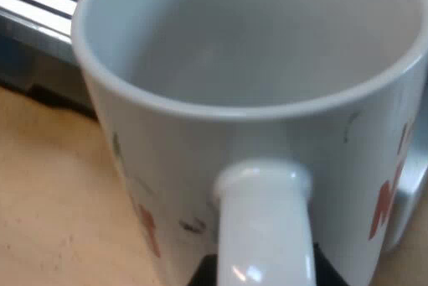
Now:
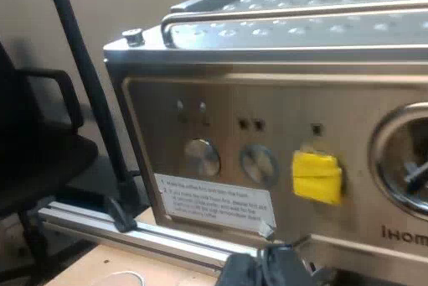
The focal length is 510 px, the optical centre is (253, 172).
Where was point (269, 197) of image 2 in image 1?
out of view
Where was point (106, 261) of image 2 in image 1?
out of view
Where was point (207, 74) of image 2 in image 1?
out of view
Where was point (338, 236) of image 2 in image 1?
out of view
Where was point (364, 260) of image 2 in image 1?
out of view
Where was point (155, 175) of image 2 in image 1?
out of view
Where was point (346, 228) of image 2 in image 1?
out of view
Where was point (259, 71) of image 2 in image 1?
out of view
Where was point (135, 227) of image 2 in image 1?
out of view
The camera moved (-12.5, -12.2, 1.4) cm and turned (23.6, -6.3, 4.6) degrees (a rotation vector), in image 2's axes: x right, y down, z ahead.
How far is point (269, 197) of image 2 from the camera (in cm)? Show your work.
Match in image 1: out of view, so can't triangulate
Depth: about 23.7 cm
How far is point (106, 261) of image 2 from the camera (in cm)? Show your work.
Match in image 1: out of view, so can't triangulate
Depth: about 67.0 cm
